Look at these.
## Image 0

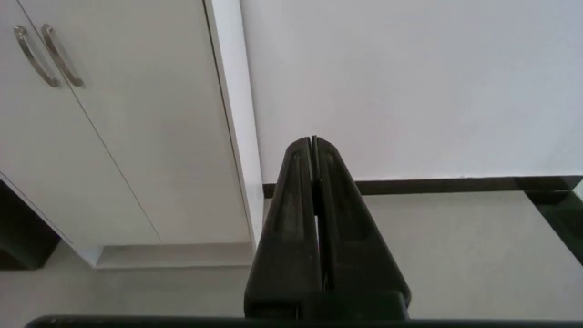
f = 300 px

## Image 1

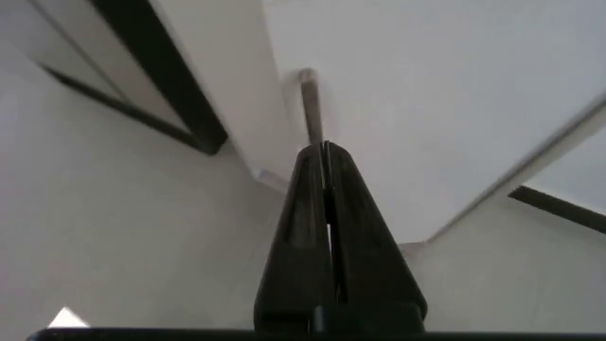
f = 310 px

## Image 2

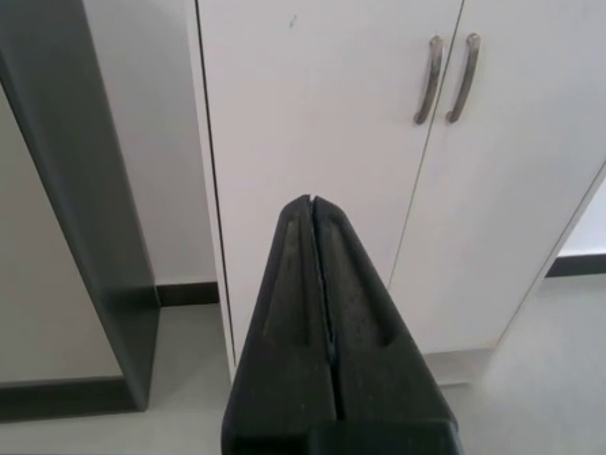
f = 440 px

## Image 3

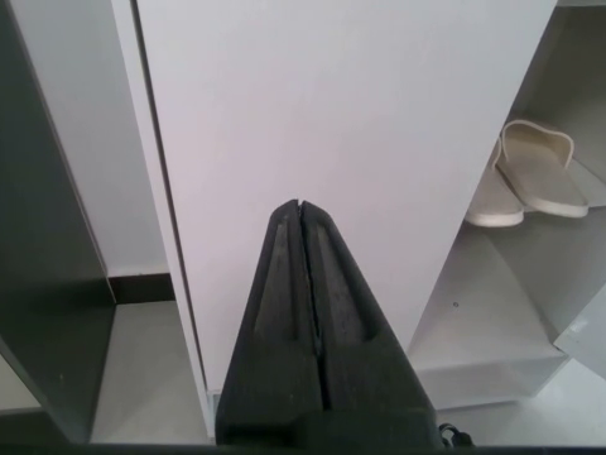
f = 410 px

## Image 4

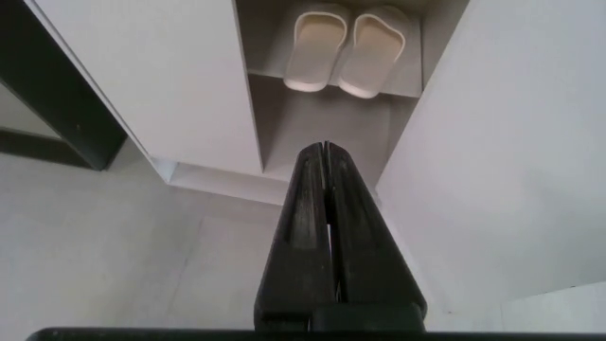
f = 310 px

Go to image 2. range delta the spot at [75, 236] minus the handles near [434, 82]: 0.067 meters.
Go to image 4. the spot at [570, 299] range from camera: 0.635 meters.
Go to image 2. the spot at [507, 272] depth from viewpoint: 0.658 meters.
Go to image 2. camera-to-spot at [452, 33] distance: 0.411 meters.
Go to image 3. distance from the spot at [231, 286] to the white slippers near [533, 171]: 0.345 meters.
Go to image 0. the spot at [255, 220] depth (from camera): 1.021 meters.
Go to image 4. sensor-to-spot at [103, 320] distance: 0.651 meters.
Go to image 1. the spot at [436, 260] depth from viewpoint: 0.797 meters.
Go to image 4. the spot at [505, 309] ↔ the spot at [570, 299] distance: 0.138 meters.
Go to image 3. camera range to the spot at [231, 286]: 0.345 meters.
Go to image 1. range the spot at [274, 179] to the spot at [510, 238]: 0.662 meters.
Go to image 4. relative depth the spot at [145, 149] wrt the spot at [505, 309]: 0.105 meters.
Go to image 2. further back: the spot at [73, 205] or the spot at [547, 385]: The spot at [547, 385].
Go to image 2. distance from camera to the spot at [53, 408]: 0.736 meters.
